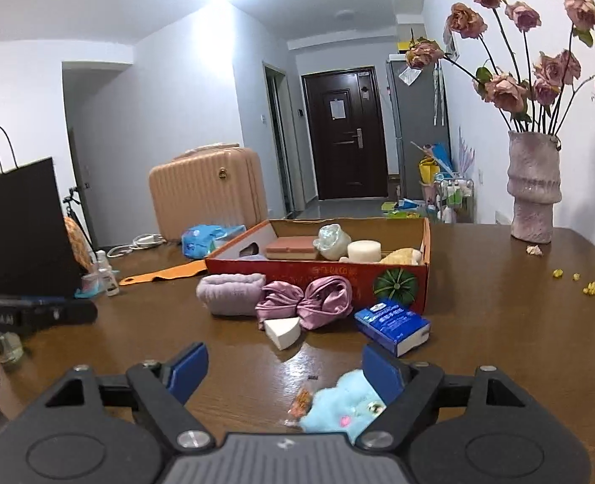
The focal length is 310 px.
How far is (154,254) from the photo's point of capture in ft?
2.667

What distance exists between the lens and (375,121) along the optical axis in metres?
4.475

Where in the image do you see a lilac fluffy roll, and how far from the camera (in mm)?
[230, 292], 405 mm

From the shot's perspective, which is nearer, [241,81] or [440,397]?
[440,397]

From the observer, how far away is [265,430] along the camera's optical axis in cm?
23.0

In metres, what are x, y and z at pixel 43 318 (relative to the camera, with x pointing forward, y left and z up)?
(0.161, 0.178, -0.048)

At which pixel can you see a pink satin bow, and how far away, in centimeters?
[307, 301], 37.3 centimeters

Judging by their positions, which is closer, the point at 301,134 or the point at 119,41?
the point at 119,41

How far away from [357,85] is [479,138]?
10.681ft

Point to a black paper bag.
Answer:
(13,227)

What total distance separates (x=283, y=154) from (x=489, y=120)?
291.0cm

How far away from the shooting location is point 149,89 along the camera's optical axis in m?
3.000

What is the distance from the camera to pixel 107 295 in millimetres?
562

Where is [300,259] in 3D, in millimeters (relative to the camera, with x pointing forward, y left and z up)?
(579, -6, -32)

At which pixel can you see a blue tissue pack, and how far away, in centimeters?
(393,324), 31.6 centimeters

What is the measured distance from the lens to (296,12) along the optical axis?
3126mm

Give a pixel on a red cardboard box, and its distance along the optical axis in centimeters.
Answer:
(320, 269), 39.6 centimeters

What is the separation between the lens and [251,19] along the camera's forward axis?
3.055m

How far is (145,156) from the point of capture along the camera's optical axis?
3281 mm

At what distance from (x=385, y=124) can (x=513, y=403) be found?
493.4 cm

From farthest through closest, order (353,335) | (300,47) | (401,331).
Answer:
(300,47), (353,335), (401,331)

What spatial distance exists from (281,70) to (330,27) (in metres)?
0.999

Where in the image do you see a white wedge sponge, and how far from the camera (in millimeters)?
(282, 332), 341 millimeters
